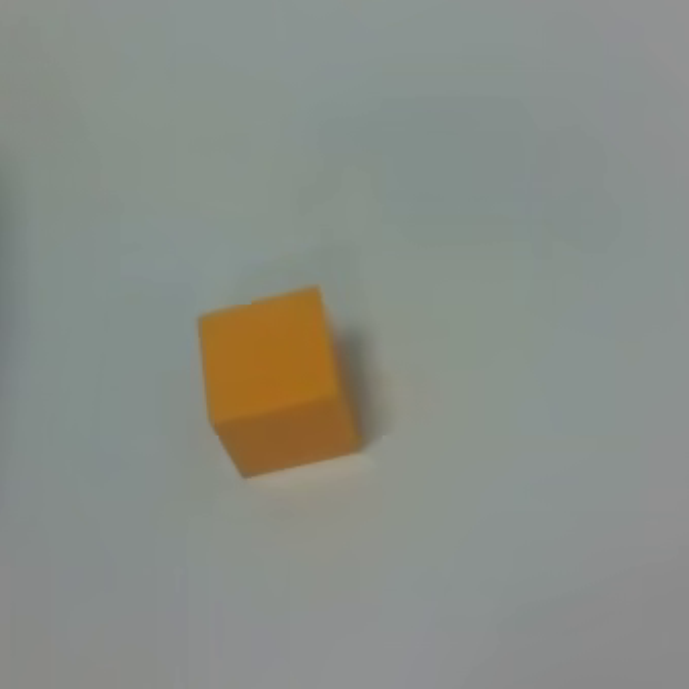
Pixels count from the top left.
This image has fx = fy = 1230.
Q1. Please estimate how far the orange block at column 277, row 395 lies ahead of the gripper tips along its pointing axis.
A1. around 0.186 m

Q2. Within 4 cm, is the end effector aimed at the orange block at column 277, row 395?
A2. no

